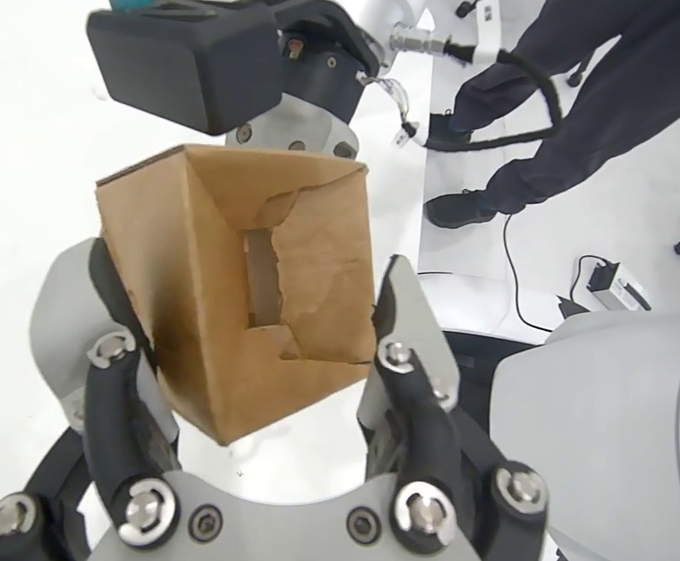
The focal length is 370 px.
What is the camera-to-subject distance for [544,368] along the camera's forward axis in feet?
1.225

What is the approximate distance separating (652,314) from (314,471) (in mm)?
320

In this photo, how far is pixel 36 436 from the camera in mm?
265

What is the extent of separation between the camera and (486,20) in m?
0.182

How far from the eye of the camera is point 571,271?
1439 millimetres

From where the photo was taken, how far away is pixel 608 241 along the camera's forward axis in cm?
154.7

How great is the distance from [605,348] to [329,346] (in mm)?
292

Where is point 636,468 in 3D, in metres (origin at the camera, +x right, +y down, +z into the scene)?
(0.204, 0.129, 0.277)

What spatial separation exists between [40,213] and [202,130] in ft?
0.964

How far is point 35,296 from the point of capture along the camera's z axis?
28.2 cm

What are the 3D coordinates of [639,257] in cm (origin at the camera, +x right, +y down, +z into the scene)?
(117.8, -9.1, 159.8)

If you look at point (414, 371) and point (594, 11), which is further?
point (594, 11)

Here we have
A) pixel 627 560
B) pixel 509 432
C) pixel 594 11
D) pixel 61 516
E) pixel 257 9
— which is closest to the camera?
pixel 61 516

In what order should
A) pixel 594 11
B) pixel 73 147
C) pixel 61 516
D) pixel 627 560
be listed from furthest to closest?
pixel 594 11
pixel 73 147
pixel 627 560
pixel 61 516

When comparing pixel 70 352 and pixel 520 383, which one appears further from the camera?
pixel 520 383

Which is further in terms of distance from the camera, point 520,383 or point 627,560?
point 520,383

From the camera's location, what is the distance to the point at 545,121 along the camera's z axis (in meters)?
1.581

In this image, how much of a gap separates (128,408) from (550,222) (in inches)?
63.60

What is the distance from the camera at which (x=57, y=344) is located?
0.078 metres

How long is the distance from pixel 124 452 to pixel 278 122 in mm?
173

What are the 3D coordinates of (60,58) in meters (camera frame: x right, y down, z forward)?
(-0.284, -0.228, 0.324)

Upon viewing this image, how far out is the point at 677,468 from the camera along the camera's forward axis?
0.842ft

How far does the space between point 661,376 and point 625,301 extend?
1.364 m
